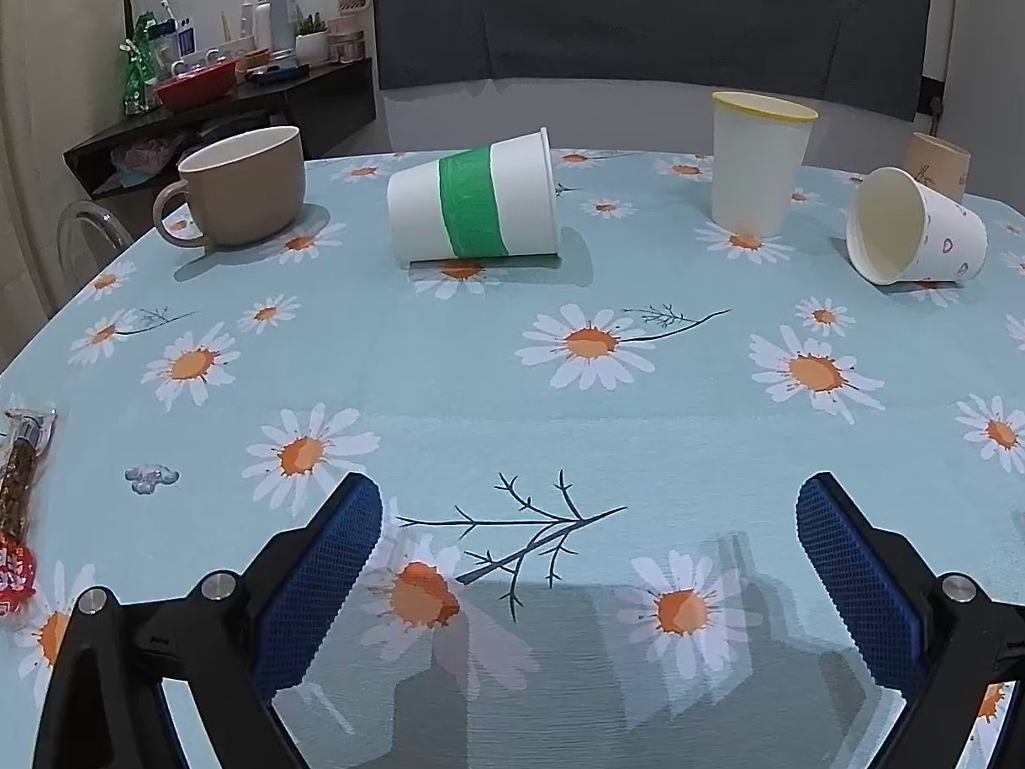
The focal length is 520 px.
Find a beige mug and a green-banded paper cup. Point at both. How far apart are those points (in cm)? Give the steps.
Beige mug: pixel (935, 162), depth: about 30.2 cm
Green-banded paper cup: pixel (472, 204), depth: about 25.4 cm
Offset across the image: about 31.9 cm
Depth offset = 30.2 - 25.4 = 4.8 cm
Total distance = sqrt(offset across the image^2 + depth offset^2) = sqrt(31.9^2 + 4.8^2) = 32.3 cm
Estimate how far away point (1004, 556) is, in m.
0.132
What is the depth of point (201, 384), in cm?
19.3
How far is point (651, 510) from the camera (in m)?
0.160
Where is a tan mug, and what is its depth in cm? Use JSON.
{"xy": [244, 185], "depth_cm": 28.0}
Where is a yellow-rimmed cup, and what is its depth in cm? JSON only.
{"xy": [763, 135], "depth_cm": 29.1}
